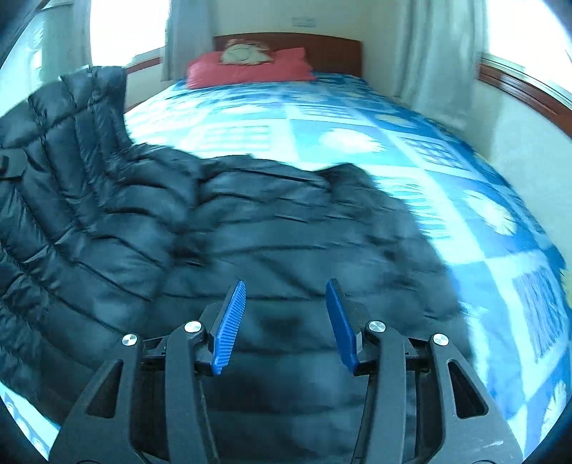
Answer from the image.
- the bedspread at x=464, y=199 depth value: 29.6 cm
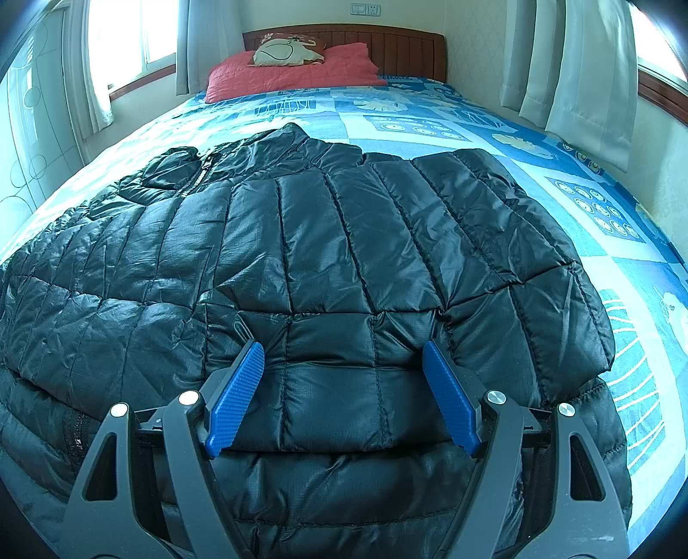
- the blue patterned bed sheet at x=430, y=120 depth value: 41.2 cm
